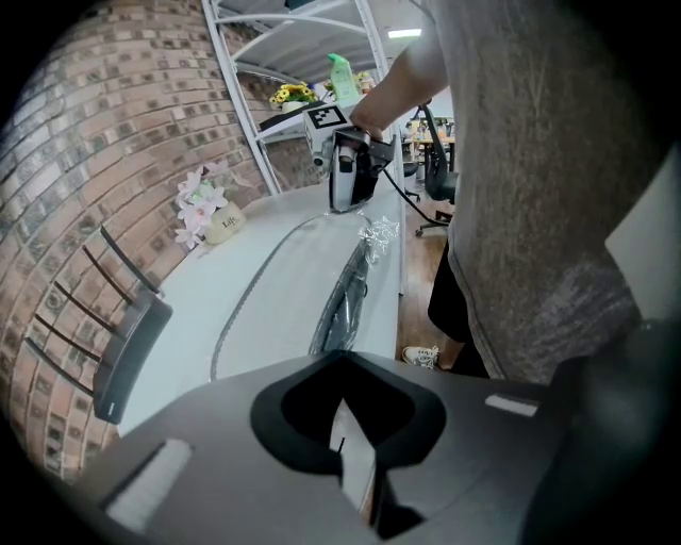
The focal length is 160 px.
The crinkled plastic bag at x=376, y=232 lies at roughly 0.220 meters from the camera.
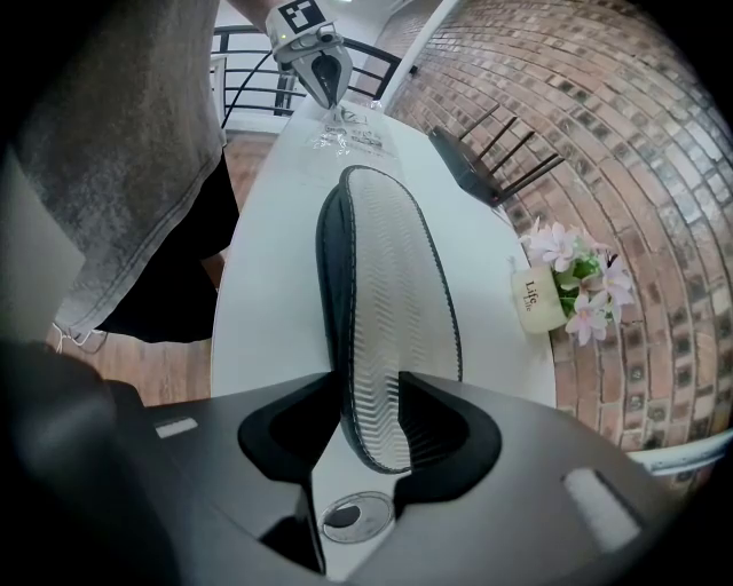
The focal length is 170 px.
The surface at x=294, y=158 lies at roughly 0.176 meters from the camera.
